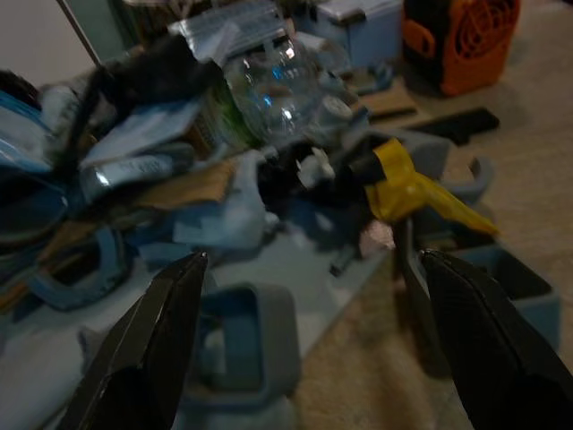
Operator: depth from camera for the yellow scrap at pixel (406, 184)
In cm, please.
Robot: 15.2cm
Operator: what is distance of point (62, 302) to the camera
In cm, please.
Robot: 18.9cm
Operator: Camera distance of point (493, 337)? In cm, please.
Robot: 7.1cm
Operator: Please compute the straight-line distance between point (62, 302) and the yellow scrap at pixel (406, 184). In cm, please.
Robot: 18.2cm
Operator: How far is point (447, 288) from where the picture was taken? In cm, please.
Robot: 8.6cm
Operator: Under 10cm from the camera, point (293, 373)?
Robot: No
